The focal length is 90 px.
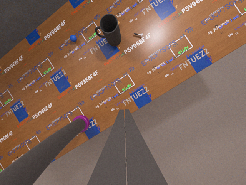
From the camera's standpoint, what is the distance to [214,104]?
117.2 cm

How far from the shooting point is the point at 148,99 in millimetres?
467

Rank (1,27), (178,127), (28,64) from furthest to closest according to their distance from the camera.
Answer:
(178,127) > (1,27) > (28,64)

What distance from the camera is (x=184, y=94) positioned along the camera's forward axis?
120.5cm

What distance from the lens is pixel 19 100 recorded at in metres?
0.547

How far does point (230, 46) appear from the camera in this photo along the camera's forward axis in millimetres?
418

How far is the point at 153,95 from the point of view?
464mm

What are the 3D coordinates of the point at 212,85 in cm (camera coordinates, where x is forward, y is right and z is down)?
(116.5, 113.4, -8.5)

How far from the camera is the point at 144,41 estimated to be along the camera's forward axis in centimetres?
45.7

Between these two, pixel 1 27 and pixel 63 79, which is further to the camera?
pixel 1 27

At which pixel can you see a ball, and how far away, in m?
(73,38), 0.466 m

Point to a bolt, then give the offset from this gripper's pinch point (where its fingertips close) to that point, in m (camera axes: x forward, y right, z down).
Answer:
(138, 35), offset (0.305, 0.076, -0.308)

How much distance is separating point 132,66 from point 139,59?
5.4cm

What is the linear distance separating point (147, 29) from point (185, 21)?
179mm

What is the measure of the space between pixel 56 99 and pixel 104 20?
46.9 cm

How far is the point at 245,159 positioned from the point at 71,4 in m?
2.348

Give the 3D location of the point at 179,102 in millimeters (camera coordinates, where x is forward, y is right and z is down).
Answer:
(1216, 750, 135)

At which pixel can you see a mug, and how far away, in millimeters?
[109,26], 424 millimeters

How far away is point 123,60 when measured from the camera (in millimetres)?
472

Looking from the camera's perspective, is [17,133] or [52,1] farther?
[52,1]
